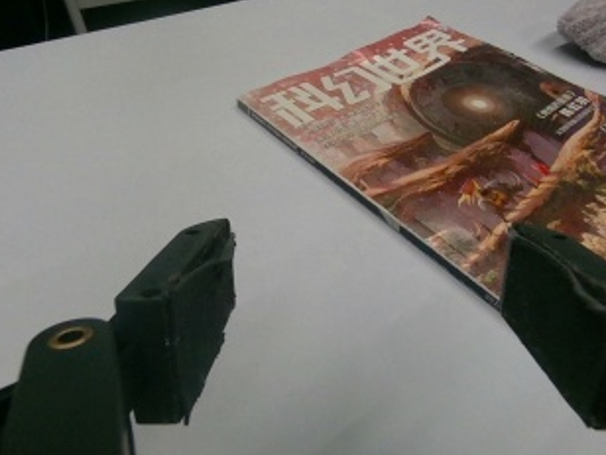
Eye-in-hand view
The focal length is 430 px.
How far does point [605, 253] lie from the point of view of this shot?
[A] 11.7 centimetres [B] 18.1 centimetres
B
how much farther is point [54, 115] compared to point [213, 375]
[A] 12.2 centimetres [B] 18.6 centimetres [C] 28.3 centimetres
A
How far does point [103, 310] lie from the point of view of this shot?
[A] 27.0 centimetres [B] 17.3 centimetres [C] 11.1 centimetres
B
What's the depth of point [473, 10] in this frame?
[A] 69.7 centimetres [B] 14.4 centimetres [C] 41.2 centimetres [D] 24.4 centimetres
C
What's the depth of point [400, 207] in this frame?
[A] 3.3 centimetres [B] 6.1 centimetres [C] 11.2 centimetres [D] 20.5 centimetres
D
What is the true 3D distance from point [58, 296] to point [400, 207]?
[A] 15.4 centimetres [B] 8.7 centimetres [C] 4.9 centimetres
A
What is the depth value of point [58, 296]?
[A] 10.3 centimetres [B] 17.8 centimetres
B
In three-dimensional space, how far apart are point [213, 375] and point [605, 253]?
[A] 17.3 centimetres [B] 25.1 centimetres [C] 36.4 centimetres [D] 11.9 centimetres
A
